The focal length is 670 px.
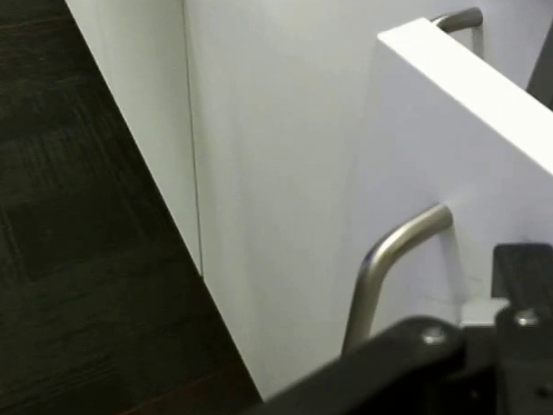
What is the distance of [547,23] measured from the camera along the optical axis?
0.236 meters

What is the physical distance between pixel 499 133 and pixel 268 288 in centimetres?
57.0

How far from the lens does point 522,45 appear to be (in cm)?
25.1

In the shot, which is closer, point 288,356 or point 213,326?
point 288,356

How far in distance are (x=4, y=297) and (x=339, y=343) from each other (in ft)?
2.417

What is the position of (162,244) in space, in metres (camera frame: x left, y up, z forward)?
(0.191, -0.065, 1.215)

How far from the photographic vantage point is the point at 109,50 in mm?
1146

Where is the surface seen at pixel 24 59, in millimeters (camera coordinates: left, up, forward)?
(510, 307, 1511)

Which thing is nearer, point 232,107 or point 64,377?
point 232,107

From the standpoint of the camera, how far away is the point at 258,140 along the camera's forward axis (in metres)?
0.596

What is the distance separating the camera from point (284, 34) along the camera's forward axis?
0.469 meters

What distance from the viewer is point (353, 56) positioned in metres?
0.386

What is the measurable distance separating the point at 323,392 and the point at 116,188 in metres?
1.227

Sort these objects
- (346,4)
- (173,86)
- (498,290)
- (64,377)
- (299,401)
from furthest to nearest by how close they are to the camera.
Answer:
1. (64,377)
2. (173,86)
3. (346,4)
4. (498,290)
5. (299,401)

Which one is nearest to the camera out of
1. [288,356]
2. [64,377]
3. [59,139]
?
[288,356]

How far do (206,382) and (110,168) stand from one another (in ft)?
1.579

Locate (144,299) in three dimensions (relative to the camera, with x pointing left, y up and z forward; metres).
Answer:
(0.208, -0.150, 1.140)

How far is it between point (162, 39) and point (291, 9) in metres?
0.386

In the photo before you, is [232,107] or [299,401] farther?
[232,107]

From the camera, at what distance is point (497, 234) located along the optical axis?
17.6cm

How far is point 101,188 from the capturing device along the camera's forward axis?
1.293 meters

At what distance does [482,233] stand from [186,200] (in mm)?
801

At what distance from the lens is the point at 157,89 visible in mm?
907
